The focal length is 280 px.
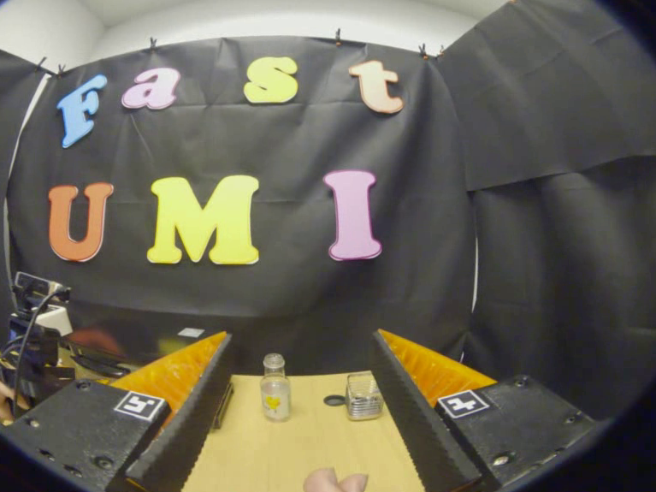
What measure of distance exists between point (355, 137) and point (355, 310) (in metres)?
0.608

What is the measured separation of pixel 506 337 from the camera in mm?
659

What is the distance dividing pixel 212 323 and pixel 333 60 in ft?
3.707

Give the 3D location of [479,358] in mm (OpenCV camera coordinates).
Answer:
(513, 426, 745)

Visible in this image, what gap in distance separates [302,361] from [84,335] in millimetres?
754

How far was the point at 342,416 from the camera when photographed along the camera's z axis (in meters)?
0.514

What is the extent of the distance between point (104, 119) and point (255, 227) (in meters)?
0.760

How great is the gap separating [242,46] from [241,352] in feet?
4.021

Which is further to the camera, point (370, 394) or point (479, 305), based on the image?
point (479, 305)

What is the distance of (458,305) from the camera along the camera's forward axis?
2.773 feet

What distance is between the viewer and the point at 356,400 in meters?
0.495

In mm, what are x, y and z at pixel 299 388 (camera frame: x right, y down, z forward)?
(-65, 440, 655)

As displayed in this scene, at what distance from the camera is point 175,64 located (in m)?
0.700

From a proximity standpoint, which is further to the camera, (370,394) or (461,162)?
(461,162)

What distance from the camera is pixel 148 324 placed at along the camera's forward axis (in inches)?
26.75

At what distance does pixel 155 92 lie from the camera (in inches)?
27.13

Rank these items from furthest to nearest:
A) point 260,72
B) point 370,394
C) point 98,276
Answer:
1. point 260,72
2. point 98,276
3. point 370,394

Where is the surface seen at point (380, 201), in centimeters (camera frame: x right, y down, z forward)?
(15.9, -15.0, 81.1)

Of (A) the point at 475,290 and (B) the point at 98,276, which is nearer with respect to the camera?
(B) the point at 98,276

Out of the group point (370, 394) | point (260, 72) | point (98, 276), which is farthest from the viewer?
point (260, 72)

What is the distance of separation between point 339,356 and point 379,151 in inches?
28.87

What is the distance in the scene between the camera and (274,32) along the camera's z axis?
798 mm

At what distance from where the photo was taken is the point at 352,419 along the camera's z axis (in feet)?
1.618
